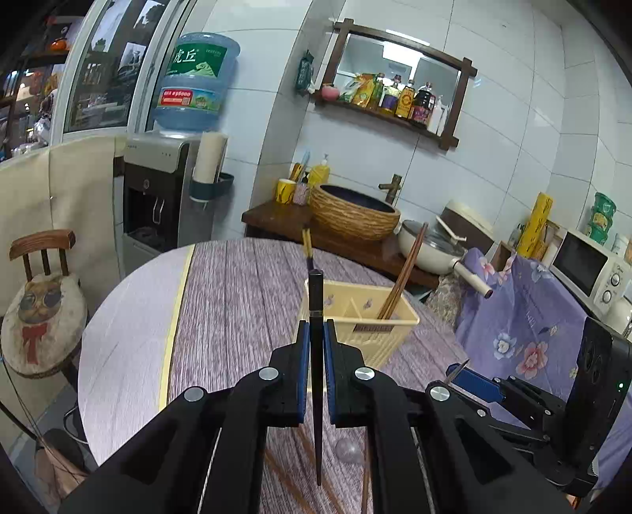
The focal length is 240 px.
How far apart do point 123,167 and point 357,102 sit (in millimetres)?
1052

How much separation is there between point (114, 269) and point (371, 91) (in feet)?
4.683

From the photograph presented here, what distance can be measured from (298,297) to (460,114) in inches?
48.06

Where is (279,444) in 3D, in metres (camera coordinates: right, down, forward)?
(-0.046, 0.220, 0.236)

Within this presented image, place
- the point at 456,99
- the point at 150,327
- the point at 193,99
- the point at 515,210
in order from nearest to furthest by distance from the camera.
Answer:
the point at 150,327 → the point at 193,99 → the point at 456,99 → the point at 515,210

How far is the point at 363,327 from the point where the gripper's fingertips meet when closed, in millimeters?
146

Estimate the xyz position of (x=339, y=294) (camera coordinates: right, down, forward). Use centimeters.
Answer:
(3.0, 3.8, 31.6)

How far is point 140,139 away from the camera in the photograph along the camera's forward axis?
597mm

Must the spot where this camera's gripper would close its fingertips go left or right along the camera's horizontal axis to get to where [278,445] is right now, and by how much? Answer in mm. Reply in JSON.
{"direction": "left", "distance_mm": 47}

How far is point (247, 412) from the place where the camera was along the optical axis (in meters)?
0.059

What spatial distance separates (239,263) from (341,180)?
82.8 centimetres

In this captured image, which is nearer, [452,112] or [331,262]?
[331,262]

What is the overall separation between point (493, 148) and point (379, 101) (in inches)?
26.23

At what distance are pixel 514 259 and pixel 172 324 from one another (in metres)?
1.385

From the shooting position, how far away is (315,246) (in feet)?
2.840

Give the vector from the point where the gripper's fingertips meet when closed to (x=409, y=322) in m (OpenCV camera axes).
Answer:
(0.112, 0.035, 0.144)

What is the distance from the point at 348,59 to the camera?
0.913 m

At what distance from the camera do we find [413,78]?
88.6cm

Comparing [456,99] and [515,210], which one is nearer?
[456,99]

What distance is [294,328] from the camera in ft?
1.415

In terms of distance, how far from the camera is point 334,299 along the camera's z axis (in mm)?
318

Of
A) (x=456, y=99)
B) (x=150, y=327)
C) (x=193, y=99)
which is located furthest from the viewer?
(x=456, y=99)

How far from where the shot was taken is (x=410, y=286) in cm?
89.6

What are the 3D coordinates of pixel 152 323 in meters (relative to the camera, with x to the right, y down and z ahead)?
(-0.271, 0.096, 0.325)

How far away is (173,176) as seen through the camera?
63.6 centimetres

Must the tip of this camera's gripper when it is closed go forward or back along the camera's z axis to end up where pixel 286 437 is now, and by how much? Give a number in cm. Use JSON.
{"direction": "forward", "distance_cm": 11.8}

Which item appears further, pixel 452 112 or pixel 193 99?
pixel 452 112
